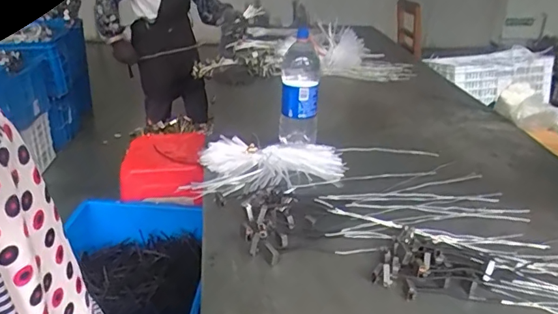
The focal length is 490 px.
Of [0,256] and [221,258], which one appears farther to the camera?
[221,258]

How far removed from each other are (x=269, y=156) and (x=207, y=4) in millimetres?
1585

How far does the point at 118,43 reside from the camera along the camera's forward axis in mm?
2610

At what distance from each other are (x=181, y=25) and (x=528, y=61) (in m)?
1.77

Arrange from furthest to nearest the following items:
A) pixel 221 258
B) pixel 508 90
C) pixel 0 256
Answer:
1. pixel 508 90
2. pixel 221 258
3. pixel 0 256

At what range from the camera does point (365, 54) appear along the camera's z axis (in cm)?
266.3

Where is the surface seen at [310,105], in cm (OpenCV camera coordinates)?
(8.5, -14.0, 132.8)

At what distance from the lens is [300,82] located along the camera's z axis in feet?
4.27

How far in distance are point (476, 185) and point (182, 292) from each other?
79.4cm

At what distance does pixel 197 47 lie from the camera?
280.6 cm

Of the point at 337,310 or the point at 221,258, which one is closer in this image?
the point at 337,310

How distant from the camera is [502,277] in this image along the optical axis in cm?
86.8

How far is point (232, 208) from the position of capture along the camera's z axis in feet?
3.61

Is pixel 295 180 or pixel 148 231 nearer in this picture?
pixel 295 180

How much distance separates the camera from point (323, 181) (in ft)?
4.10

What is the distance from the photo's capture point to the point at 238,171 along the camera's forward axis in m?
1.24

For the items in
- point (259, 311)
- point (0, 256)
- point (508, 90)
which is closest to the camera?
point (0, 256)

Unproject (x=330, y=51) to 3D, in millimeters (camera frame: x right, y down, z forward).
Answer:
(252, -515, 2395)

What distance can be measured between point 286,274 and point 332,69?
150.7 centimetres

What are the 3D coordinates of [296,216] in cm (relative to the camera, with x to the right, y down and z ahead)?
(3.6, 12.4, 102.4)

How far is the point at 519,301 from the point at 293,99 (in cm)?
75.0

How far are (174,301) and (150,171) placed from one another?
498mm

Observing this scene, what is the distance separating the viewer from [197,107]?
2.69 m
